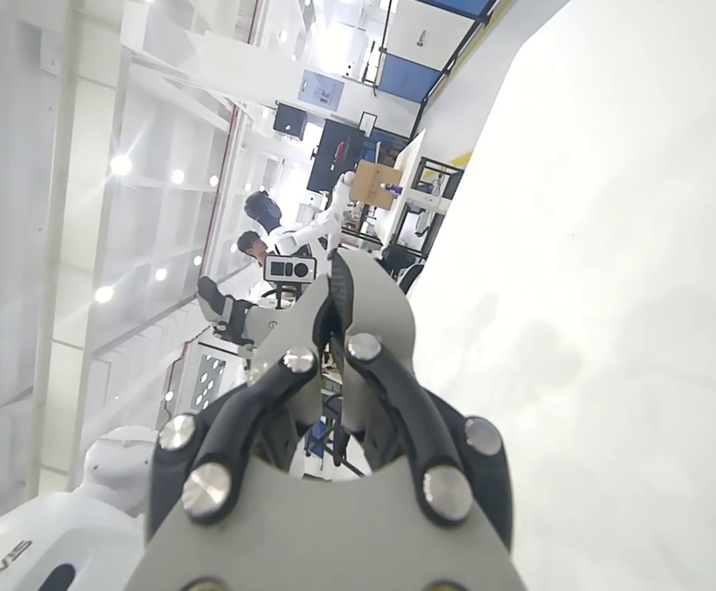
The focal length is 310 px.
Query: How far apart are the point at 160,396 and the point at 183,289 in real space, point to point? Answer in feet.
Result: 5.3 feet
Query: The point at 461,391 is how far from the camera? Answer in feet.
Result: 1.3 feet
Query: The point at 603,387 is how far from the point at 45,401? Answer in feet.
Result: 14.8 feet
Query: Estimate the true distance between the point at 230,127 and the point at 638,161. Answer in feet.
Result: 17.6 feet
